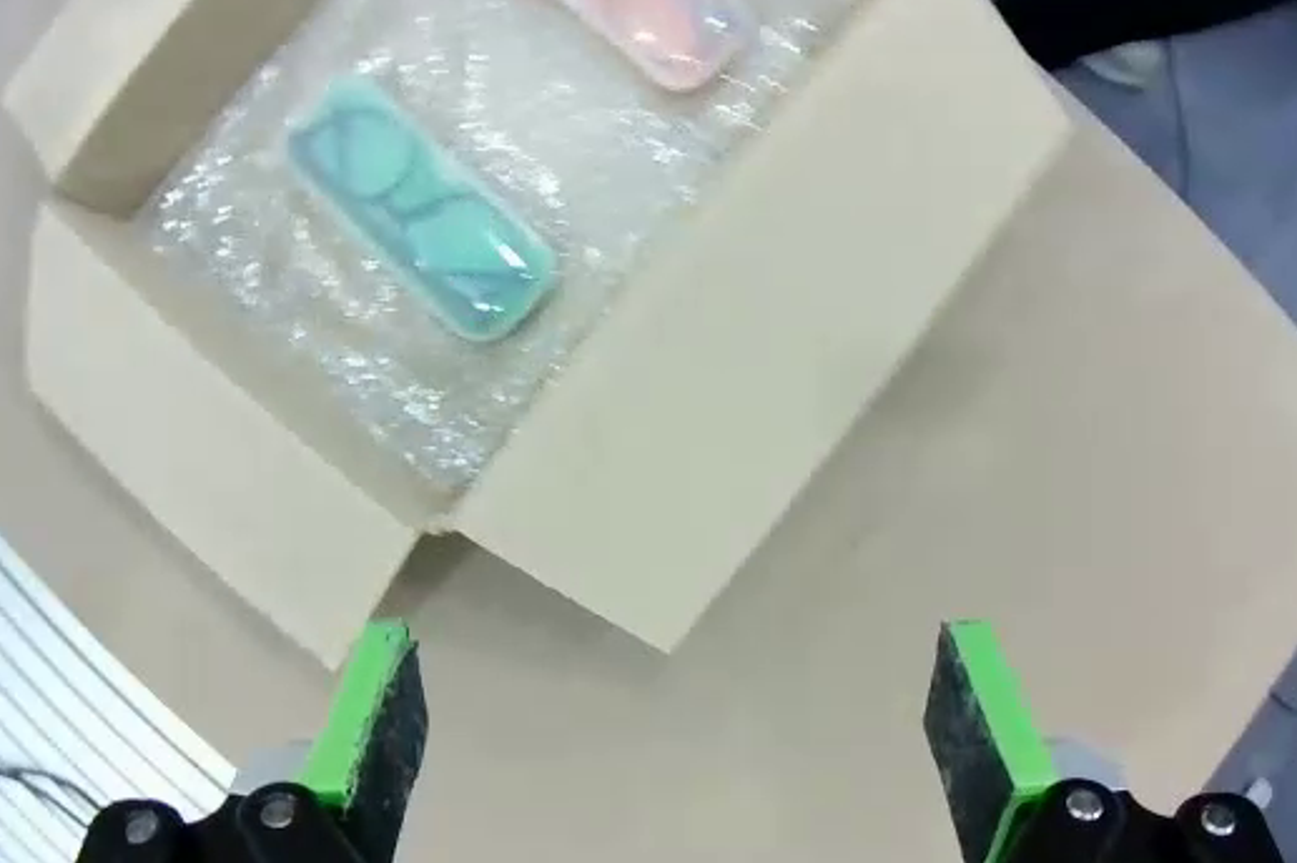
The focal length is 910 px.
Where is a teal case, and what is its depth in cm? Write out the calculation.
Location: (475, 262)
Edge pixels: (379, 253), (460, 167)
Span in the image = sqrt((460 - 379)^2 + (253 - 167)^2) = 118 px
Real span ≈ 5.8 cm
Distance from the camera = focal length * real span / span in the image = 910 * 5.8 / 118 = 44.7 cm
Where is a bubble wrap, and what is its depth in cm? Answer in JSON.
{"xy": [598, 154], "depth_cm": 44.4}
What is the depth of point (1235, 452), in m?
0.485
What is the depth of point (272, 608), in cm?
40.8
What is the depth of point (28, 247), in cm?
43.7
